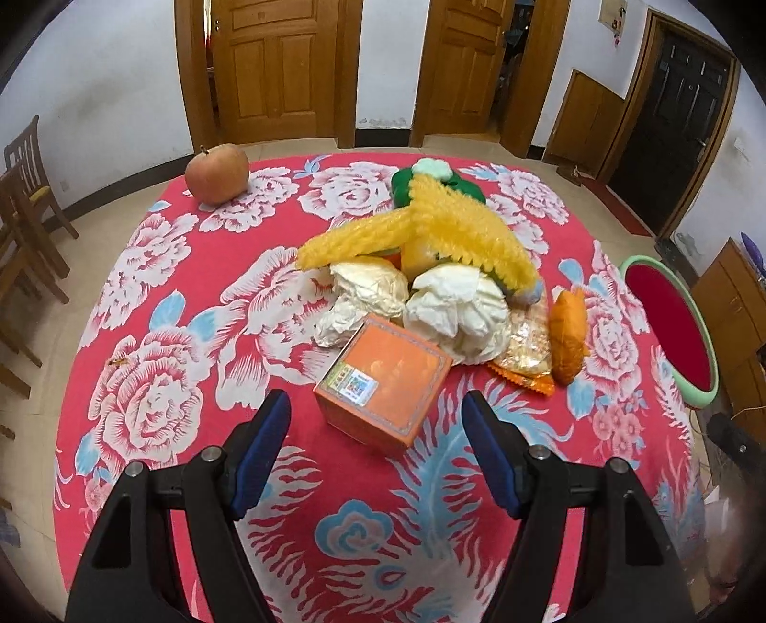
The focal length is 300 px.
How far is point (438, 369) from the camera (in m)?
0.12
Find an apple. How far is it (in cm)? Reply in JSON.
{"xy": [216, 173], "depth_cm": 23.0}
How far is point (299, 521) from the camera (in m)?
0.12
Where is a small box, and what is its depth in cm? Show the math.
Location: (384, 378)
Edge pixels: (336, 359), (428, 412)
Span in the image = √((428 - 336)² + (412 - 359)²) = 106 px
Physical span ≈ 4.3 cm
Distance from the camera = focal length · physical span / span in the image = 300 · 4.3 / 106 = 12.2 cm
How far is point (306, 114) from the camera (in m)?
1.52
